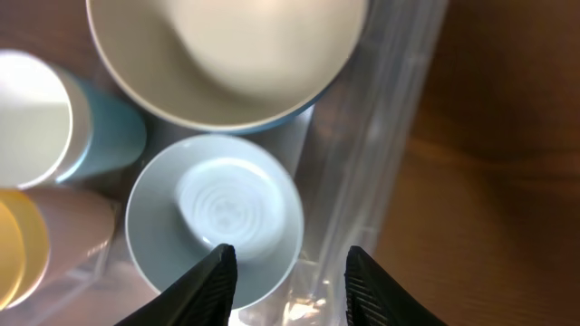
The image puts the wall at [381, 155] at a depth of 26.4 cm.
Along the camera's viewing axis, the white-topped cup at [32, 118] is 17.2 cm out.
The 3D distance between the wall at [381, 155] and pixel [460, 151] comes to 7.2 cm.
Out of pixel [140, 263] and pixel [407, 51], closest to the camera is pixel [140, 263].
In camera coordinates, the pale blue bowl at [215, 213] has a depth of 24.8 cm.
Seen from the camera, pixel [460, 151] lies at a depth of 26.2 cm.
